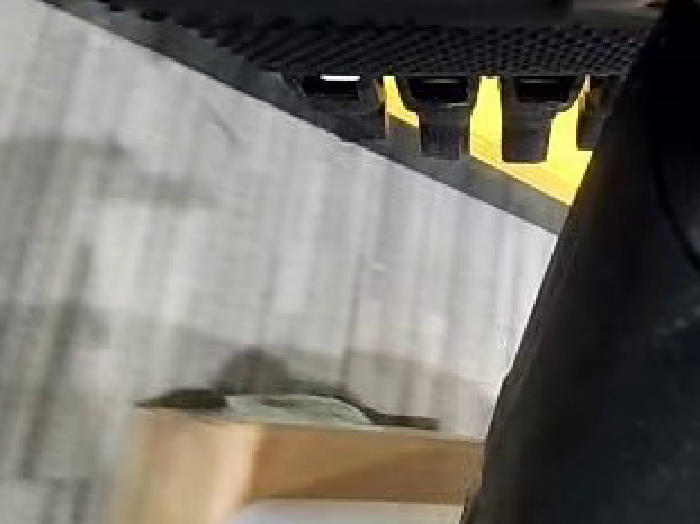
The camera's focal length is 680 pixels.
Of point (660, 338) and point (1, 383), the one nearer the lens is point (660, 338).
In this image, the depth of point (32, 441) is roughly 24 inches.
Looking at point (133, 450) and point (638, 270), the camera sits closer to point (638, 270).
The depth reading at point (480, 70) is 4 inches.
